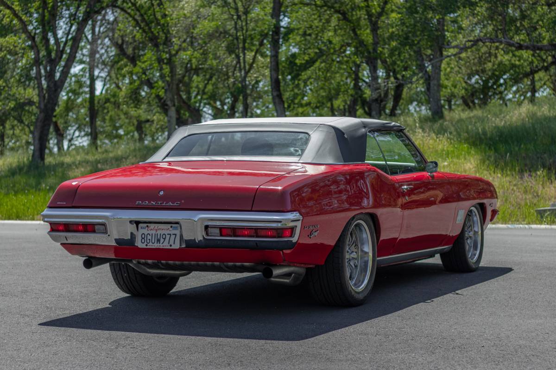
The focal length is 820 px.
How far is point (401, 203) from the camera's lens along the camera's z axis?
22.3 feet

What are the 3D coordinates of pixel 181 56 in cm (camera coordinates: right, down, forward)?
(-387, -517, 3294)

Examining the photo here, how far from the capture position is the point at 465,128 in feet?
80.4

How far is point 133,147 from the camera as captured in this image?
31.6 m

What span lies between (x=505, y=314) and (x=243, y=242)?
6.75 ft

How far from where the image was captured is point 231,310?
612 centimetres

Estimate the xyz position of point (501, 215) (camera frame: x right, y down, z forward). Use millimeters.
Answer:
(4381, 596, 16156)

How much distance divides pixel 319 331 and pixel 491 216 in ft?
13.9

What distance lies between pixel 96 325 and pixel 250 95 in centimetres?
3890

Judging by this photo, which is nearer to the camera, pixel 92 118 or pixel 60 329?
pixel 60 329

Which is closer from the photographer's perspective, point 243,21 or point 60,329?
point 60,329

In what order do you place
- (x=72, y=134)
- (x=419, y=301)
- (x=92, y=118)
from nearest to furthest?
(x=419, y=301)
(x=92, y=118)
(x=72, y=134)

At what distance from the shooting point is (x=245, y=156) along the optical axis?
21.1ft

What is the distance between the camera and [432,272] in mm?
8477

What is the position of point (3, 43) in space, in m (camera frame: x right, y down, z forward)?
(-11.07, -5.70, 33.12)

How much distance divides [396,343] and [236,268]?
4.07 feet

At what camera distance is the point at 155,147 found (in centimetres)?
3100

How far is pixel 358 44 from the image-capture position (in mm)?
35406

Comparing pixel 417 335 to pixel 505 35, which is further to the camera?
pixel 505 35

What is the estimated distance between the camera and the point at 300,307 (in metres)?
6.22

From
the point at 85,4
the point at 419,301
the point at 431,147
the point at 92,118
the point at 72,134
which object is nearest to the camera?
the point at 419,301

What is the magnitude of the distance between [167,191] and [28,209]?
14290 millimetres

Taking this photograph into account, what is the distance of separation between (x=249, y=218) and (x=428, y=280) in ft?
10.2
